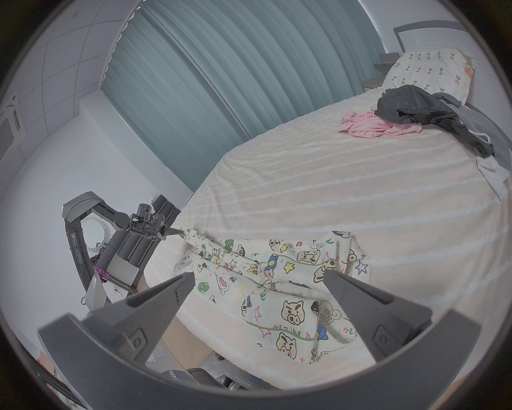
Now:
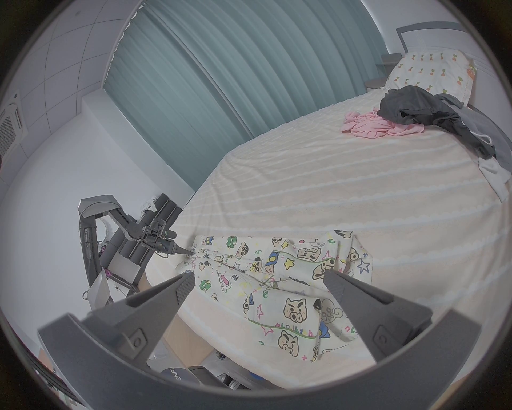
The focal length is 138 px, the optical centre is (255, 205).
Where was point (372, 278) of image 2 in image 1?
[370, 279]
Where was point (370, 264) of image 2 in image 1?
[367, 265]
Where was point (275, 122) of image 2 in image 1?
[273, 123]
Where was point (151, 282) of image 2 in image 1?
[149, 284]
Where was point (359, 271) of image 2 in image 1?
[357, 272]
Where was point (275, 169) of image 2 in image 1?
[273, 170]
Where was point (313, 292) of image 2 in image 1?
[310, 293]
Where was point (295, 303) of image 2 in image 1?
[293, 306]
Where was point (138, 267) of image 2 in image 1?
[137, 269]
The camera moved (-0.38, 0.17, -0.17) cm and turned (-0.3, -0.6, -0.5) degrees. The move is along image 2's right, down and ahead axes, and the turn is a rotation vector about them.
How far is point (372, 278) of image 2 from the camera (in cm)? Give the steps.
Same point in image 1: (370, 279)
Lens distortion: too large to triangulate
Depth by eye: about 17.3 cm
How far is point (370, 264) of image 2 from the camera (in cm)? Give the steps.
Same point in image 1: (367, 265)
Lens distortion: too large to triangulate
Depth by eye: about 19.0 cm
